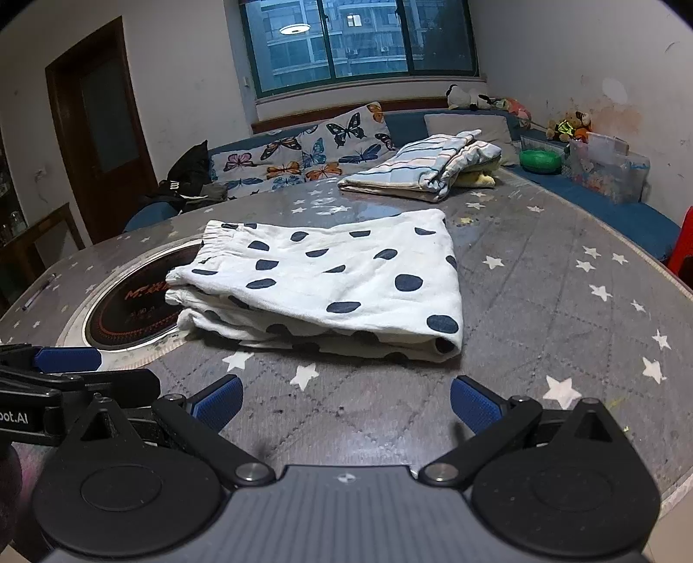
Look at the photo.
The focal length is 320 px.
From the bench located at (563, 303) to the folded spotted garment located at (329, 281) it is 0.188 m.
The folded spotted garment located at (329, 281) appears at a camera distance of 0.225 m.
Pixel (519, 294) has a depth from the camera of 0.238 m.
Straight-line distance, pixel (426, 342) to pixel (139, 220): 1.648 m.
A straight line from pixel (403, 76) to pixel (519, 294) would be 2.864 m long.
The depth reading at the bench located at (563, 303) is 0.218 m.
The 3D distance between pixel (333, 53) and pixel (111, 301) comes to 2.808 m.
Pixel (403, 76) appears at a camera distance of 2.294 m.
